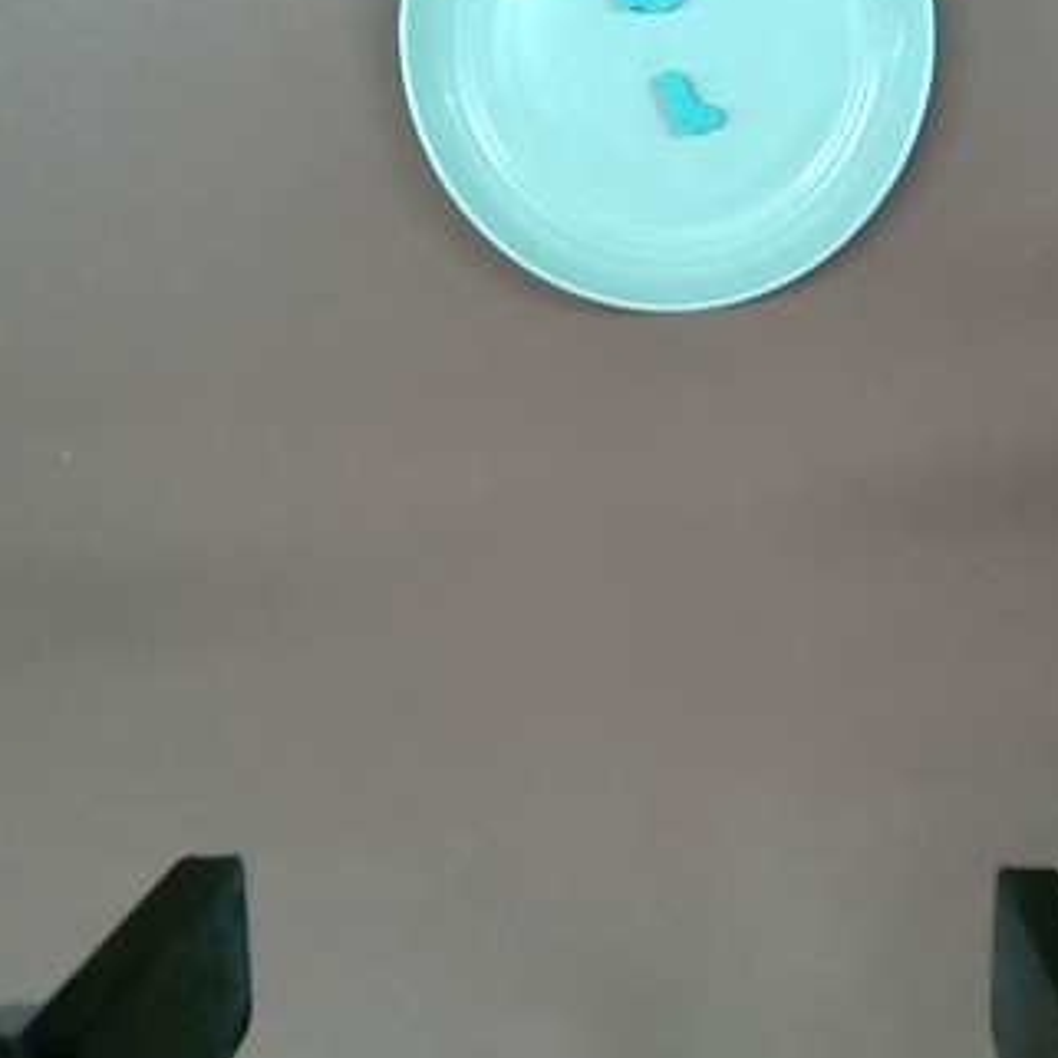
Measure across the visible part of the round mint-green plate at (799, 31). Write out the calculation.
True size ≈ 19.9 cm
Edge pixels: (400, 34), (934, 34)
Apparent size = 934 - 400 = 534 px
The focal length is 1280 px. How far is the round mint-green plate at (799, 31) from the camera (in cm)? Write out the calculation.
Distance = focal length · true size / apparent size = 1280 · 19.9 / 534 = 47.7 cm
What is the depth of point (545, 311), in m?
0.529
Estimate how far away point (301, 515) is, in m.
0.556
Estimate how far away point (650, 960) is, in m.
0.632
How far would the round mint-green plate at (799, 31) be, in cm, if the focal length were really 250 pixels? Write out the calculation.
Distance = focal length · true size / apparent size = 250 · 19.9 / 534 = 9.3 cm
